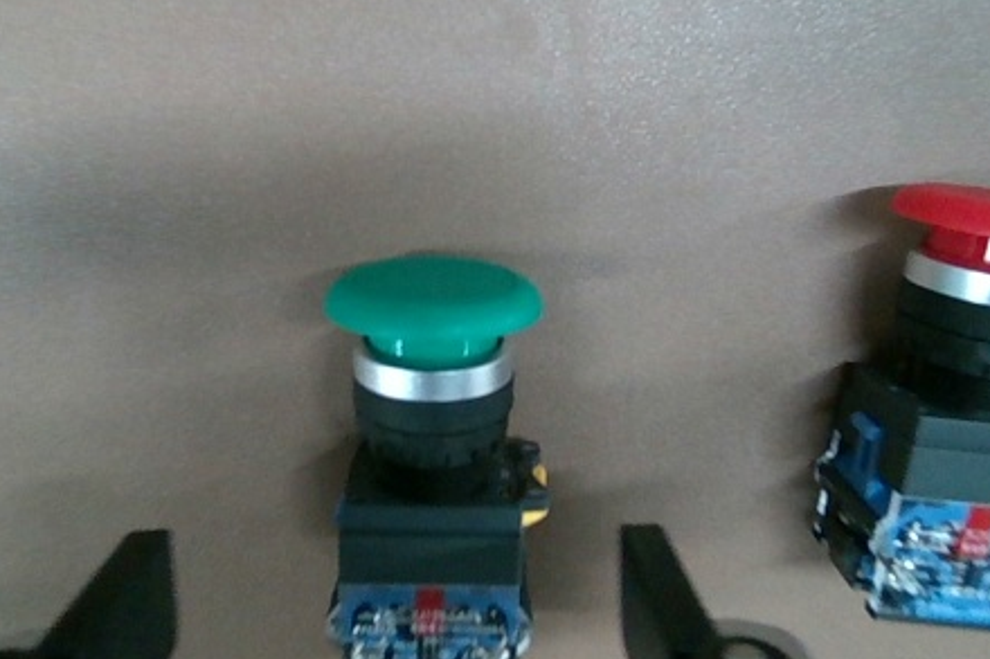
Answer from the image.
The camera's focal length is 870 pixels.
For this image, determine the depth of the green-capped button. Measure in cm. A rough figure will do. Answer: about 14 cm
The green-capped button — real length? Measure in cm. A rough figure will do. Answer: about 4 cm
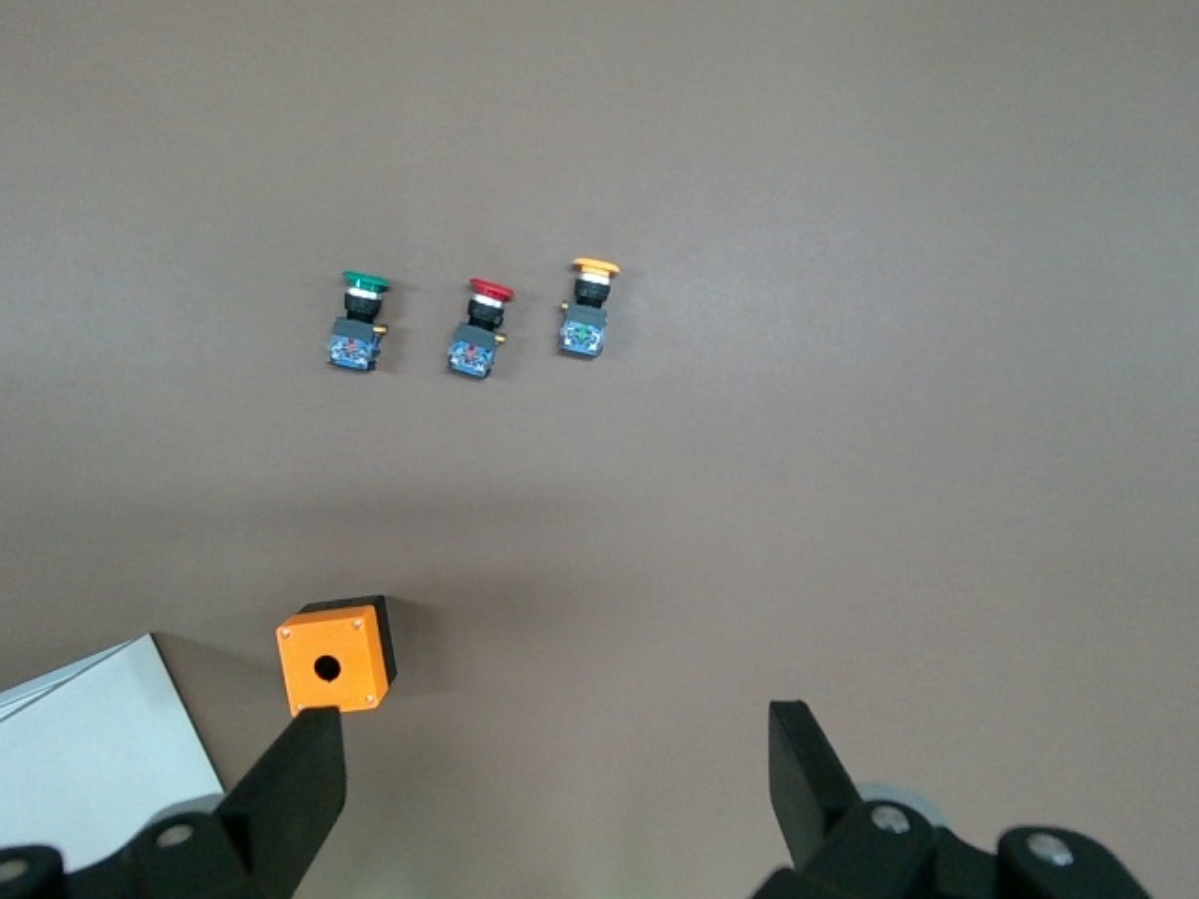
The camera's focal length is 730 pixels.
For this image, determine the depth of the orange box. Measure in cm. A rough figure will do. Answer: about 58 cm
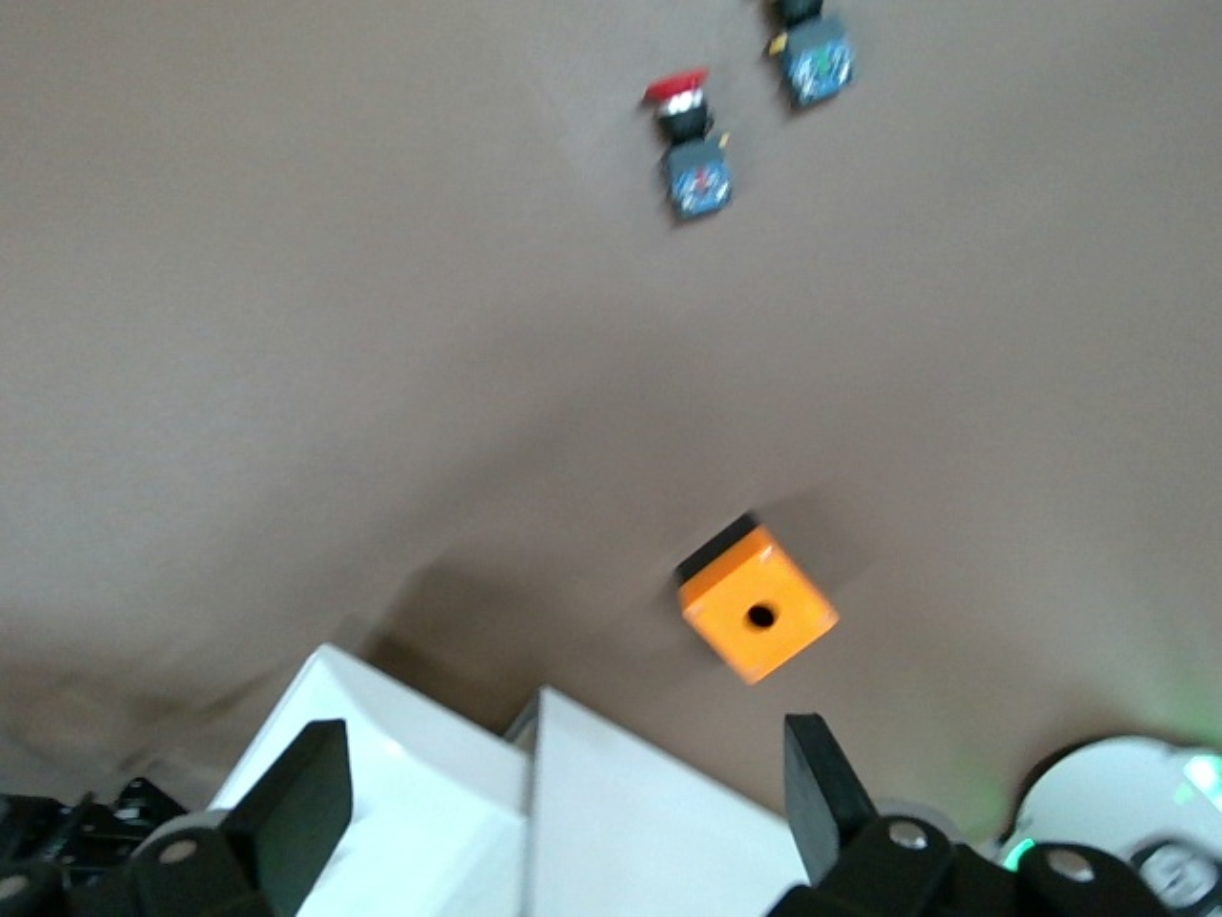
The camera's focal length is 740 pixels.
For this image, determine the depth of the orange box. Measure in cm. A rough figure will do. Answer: about 49 cm
